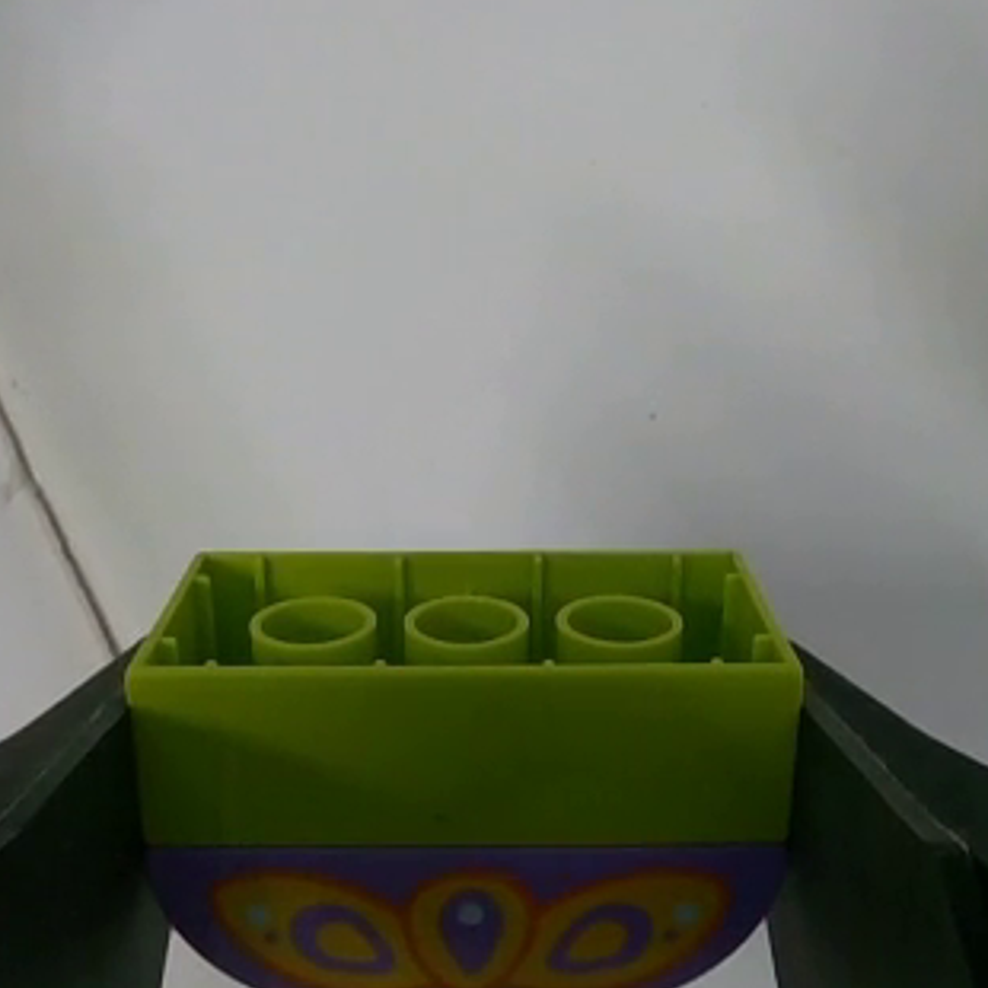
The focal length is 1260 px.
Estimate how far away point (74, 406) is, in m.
0.437
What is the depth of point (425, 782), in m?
0.118
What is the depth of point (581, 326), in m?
0.311
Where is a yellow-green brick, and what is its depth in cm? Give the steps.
Location: (463, 721)
Endpoints: (129, 699), (801, 699)
Apparent size = 801 − 129 = 672 px
Actual size ≈ 6.3 cm
Distance = focal length × actual size ÷ apparent size = 1260 × 6.3 ÷ 672 = 11.8 cm
